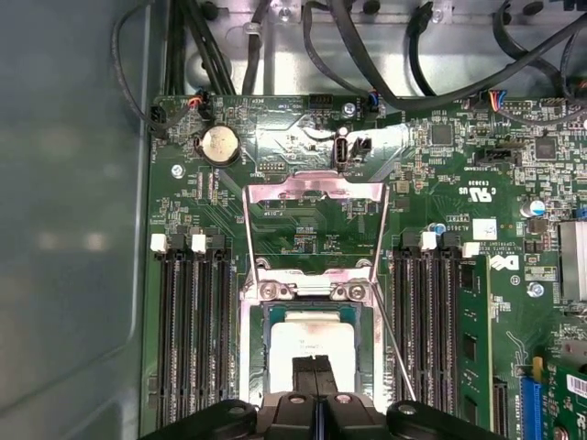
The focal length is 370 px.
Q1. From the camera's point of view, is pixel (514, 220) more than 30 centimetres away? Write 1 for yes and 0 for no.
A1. 0

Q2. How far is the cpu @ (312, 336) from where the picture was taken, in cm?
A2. approx. 18.6 centimetres

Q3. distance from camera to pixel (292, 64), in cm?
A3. approx. 22.1 centimetres

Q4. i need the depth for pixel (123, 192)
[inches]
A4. approx. 7.0 inches

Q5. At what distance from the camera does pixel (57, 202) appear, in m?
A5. approx. 0.128 metres

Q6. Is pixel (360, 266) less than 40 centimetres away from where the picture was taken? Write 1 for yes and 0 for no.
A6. 1

